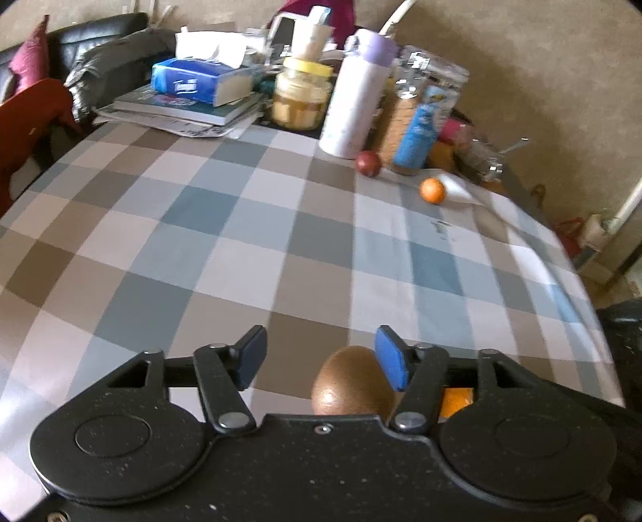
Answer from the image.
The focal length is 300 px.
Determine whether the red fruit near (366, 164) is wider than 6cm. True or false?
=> False.
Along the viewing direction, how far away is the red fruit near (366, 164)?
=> It's about 37.7cm away.
